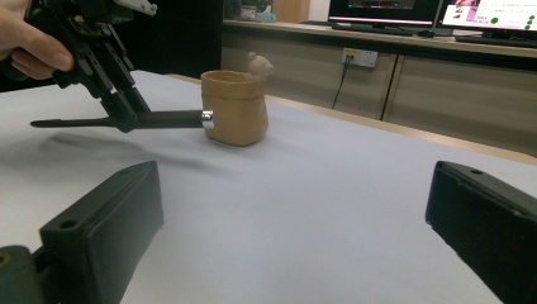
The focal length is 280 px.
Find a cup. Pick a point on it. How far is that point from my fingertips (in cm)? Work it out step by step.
Where the fingertips would meet: at (289, 167), depth: about 11.2 cm
Cup: at (232, 91), depth: about 30.9 cm
Ahead = object depth - fingertip depth = 30.9 - 11.2 = 19.7 cm
Right of the fingertips: about -4.9 cm
Down from the fingertips: about -7.4 cm
Distance = sqrt(ahead^2 + right^2 + down^2) = sqrt(19.7^2 + (-4.9)^2 + (-7.4)^2) = 21.6 cm
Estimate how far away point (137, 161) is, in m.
0.29
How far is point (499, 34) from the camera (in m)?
1.34
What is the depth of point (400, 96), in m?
1.39
